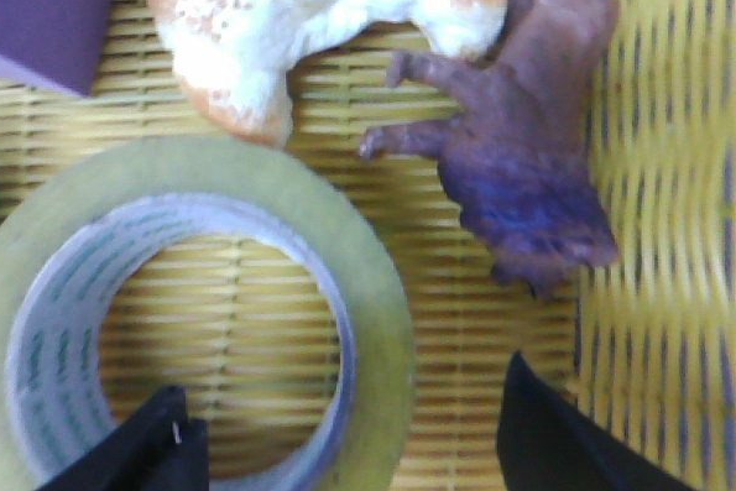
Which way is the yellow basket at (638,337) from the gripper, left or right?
For alignment with the yellow basket at (638,337), the direction of travel is right.

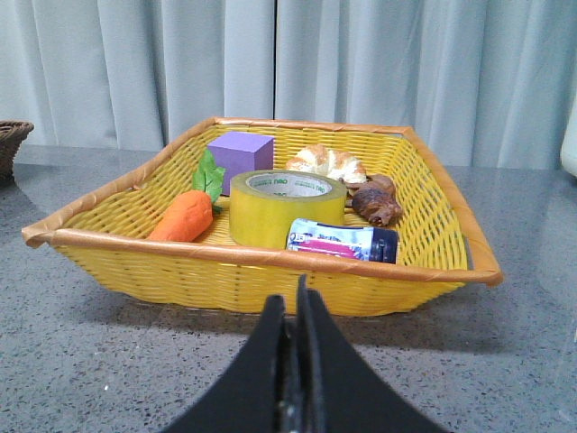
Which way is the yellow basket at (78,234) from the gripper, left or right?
For alignment with the yellow basket at (78,234), the direction of travel is left.

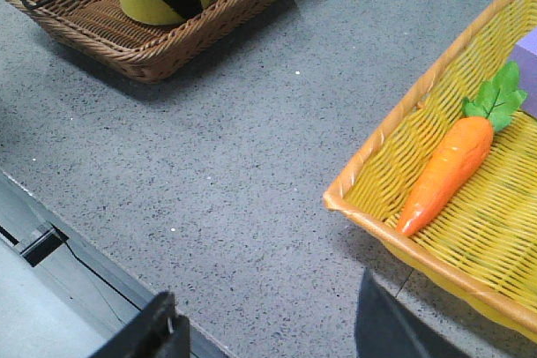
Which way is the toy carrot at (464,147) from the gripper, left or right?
For alignment with the toy carrot at (464,147), the direction of travel is right.

